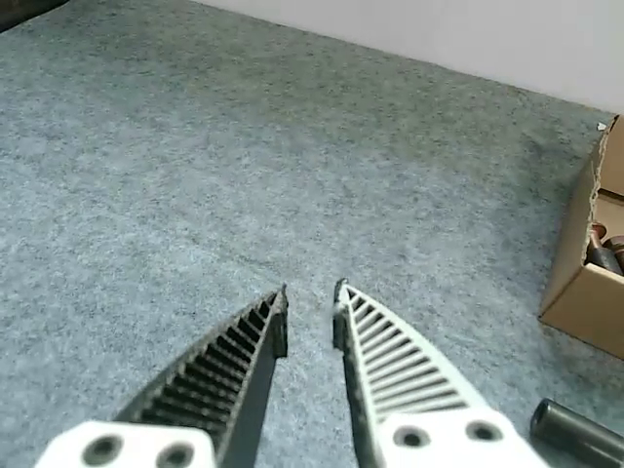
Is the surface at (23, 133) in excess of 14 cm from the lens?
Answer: Yes.
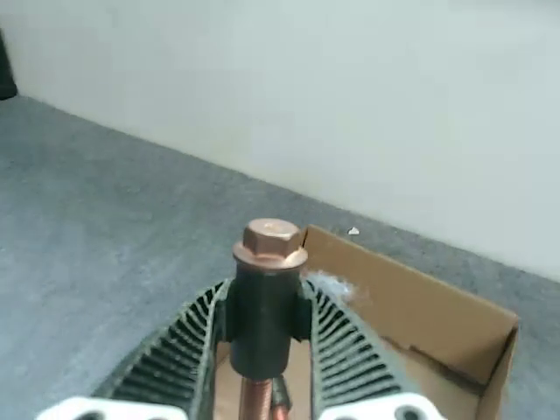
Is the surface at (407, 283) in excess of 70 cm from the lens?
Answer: No.
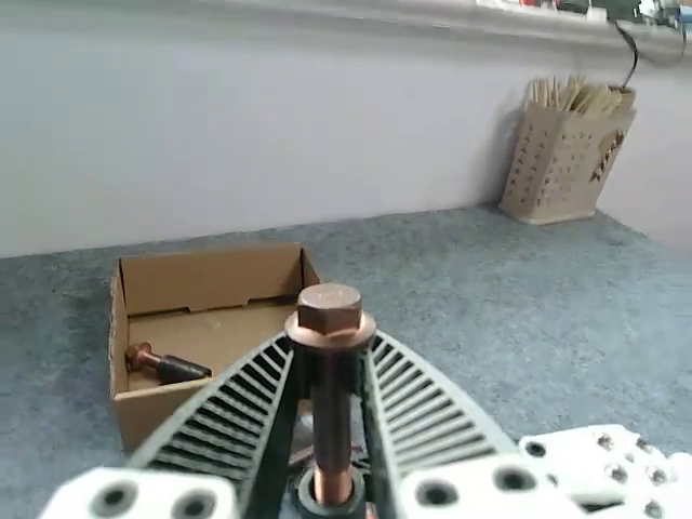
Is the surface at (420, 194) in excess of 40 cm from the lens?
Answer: Yes.
